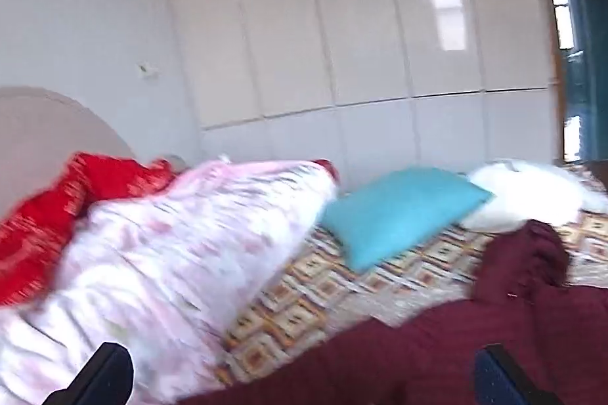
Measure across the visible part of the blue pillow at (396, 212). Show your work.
Real span ≈ 38.3 cm
Endpoints: (340, 241), (465, 178)
Apparent span = √((465 − 340)² + (241 − 178)²) = 140 px
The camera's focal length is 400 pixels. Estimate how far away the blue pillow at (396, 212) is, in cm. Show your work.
Distance = focal length × real span ÷ apparent span = 400 × 38.3 ÷ 140 = 109.4 cm
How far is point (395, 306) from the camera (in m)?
0.861
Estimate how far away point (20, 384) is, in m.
0.442
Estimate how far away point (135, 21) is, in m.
1.720
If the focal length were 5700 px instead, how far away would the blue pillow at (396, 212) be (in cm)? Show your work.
Distance = focal length × real span ÷ apparent span = 5700 × 38.3 ÷ 140 = 1559.4 cm
